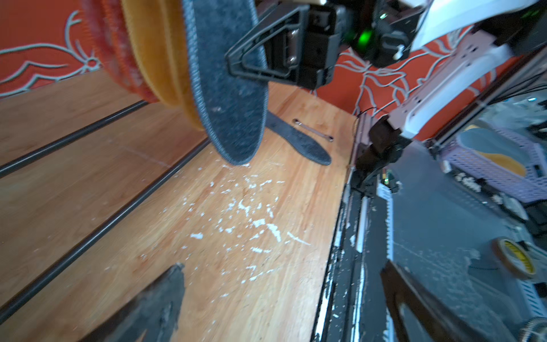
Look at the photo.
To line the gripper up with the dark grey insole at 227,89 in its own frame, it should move 0.040 meters to the left and 0.069 meters up.
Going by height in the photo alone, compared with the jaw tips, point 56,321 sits lower.
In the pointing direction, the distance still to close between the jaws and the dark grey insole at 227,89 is 0.103 meters.
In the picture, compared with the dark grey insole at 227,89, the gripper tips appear lower.
